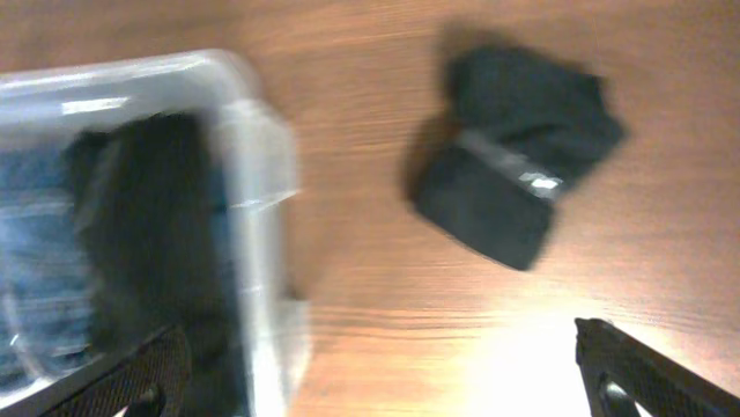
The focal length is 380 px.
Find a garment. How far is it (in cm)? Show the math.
Location: (540, 129)
Edges: (447, 230), (560, 65)
Size in the image = sqrt((560 - 447)^2 + (230 - 65)^2) = 200 px
Actual size ≈ 15.3 cm
Depth = focal length * actual size / size in the image = 380 * 15.3 / 200 = 29.1 cm
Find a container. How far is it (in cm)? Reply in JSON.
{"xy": [58, 102], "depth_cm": 25.4}
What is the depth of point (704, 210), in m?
0.31
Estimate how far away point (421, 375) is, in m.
0.35
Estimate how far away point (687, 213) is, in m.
0.31
